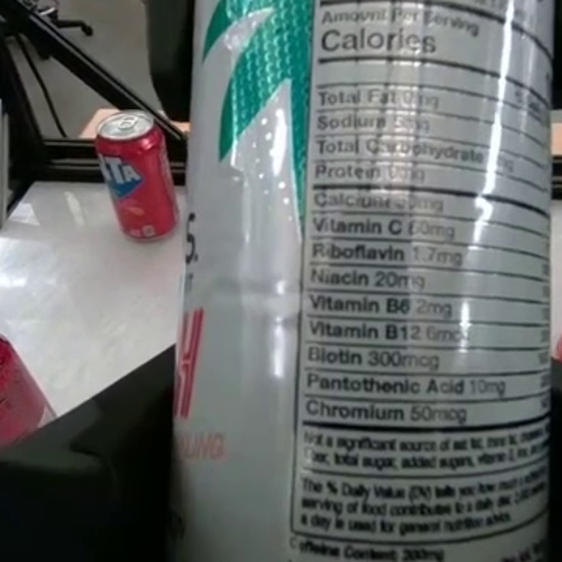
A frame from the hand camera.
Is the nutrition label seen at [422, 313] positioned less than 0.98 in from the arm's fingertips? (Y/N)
N
